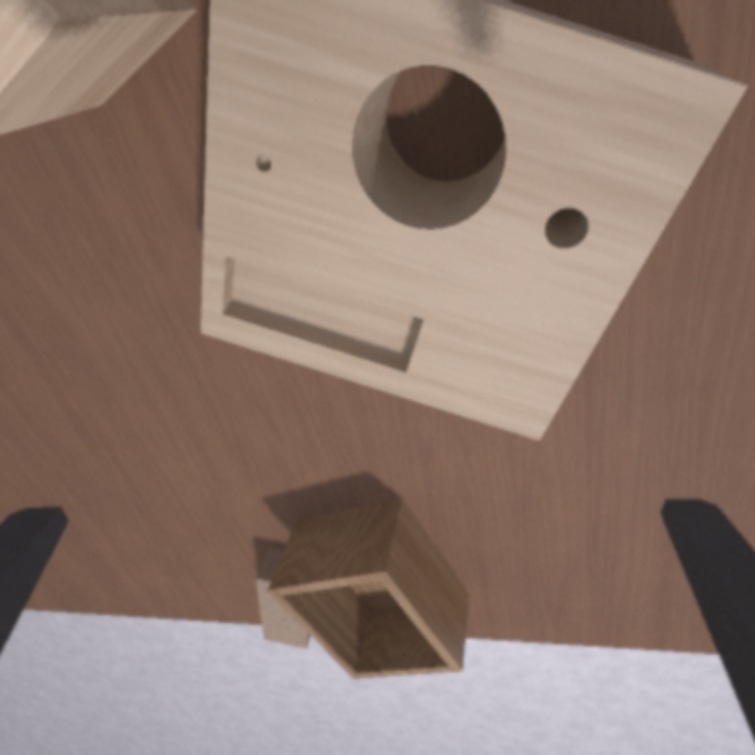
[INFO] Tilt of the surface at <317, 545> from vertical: 0 deg
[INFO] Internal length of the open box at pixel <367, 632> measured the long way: 0.095 meters
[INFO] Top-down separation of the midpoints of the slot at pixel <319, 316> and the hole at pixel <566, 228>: 0.096 meters
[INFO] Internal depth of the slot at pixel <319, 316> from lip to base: 0.009 meters
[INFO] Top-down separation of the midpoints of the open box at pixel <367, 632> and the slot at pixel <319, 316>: 0.230 meters
